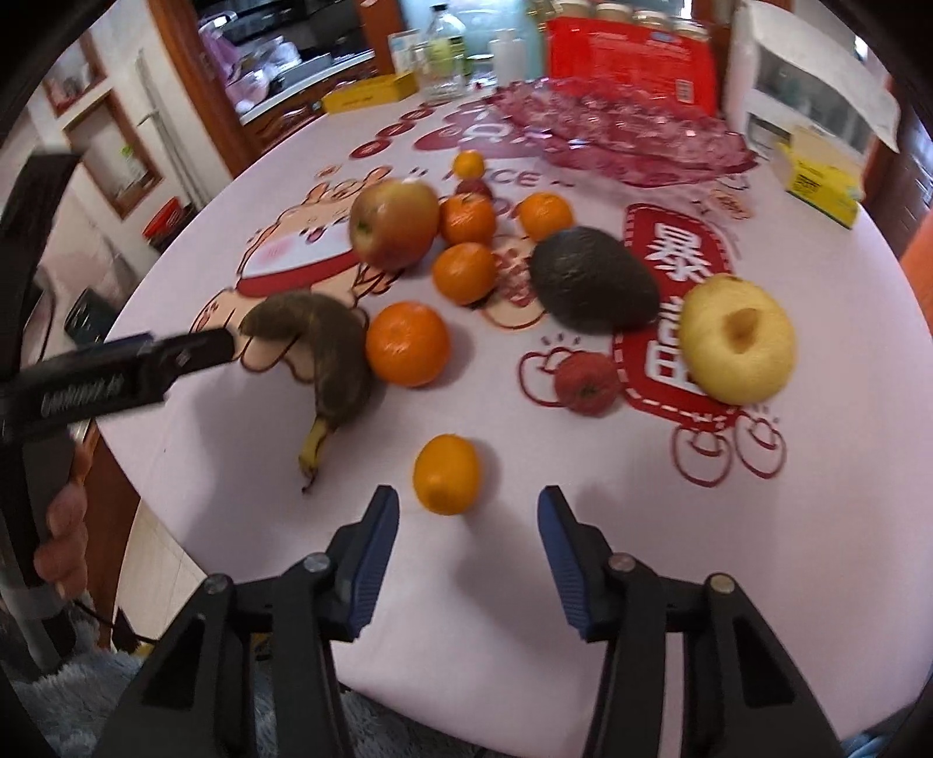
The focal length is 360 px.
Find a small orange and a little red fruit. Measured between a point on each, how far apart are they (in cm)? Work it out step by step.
Small orange: at (447, 474), depth ≈ 14.9 cm
Little red fruit: at (585, 382), depth ≈ 15.7 cm
Offset in the image plane ≈ 7.4 cm
Depth offset = 15.7 - 14.9 = 0.8 cm
Straight-line distance = sqrt(offset in the image plane^2 + depth offset^2) = sqrt(7.4^2 + 0.8^2) = 7.4 cm
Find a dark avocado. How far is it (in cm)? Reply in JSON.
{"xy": [592, 279], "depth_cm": 16.5}
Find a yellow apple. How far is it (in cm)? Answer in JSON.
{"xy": [737, 338], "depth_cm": 13.6}
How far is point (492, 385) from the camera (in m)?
0.192
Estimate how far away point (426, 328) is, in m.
0.174
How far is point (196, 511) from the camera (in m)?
0.181
